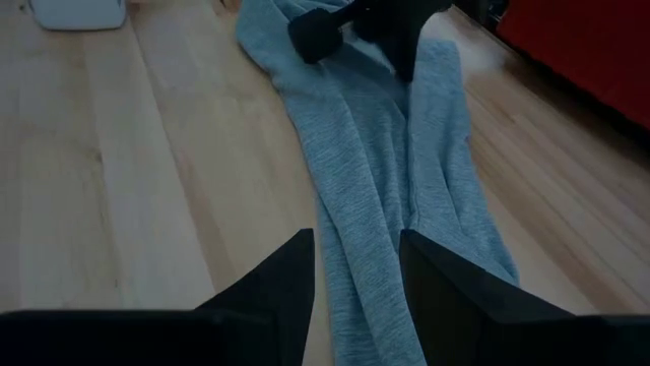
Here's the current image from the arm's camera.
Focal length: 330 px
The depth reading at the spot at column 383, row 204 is 25.3 centimeters.
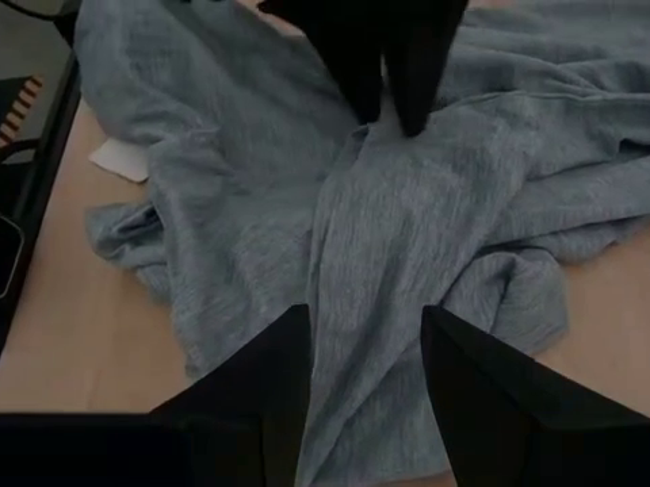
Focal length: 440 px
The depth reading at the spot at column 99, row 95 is 26.2 centimeters.
